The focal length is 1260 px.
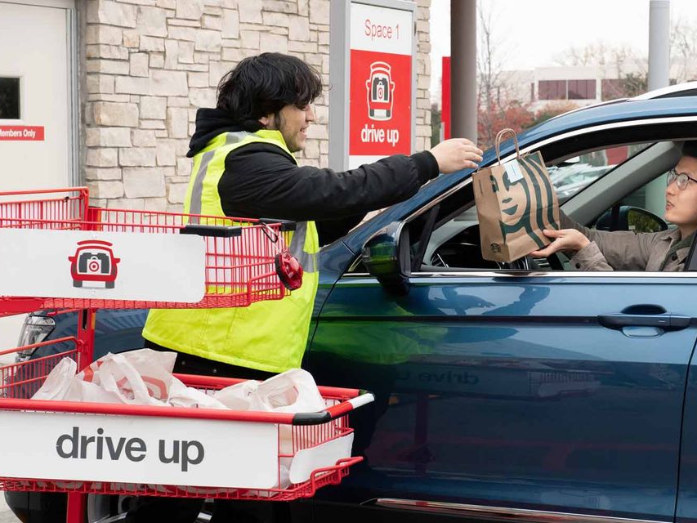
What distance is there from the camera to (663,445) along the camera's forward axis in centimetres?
336

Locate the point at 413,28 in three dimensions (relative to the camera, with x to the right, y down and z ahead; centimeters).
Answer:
(37, -133, 718)

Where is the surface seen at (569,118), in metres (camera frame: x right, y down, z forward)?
(0.65, -0.42, 3.73)

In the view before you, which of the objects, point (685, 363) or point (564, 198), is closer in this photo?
point (685, 363)

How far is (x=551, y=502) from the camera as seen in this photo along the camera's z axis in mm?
3498

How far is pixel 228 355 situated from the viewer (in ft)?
11.9

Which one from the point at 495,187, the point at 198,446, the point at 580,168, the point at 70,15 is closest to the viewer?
the point at 198,446

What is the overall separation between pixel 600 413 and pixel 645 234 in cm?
88

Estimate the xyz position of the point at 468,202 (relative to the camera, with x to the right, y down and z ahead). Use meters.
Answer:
(0.37, -0.18, 3.87)

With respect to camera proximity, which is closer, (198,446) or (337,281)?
(198,446)

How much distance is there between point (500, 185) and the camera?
12.0ft

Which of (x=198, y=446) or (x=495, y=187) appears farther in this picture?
(x=495, y=187)

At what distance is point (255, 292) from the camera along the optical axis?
3.12 m

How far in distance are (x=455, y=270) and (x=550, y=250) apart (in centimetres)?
29

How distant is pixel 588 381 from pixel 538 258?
633 millimetres

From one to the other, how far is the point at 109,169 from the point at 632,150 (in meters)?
4.84

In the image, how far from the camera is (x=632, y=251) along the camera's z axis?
4.07 meters

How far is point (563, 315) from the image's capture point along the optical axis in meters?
3.53

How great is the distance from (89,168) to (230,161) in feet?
17.7

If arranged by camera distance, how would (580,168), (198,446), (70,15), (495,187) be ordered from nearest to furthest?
1. (198,446)
2. (495,187)
3. (70,15)
4. (580,168)

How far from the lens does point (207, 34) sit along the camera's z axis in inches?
373

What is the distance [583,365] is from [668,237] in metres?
0.69

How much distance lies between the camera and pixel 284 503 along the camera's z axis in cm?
396
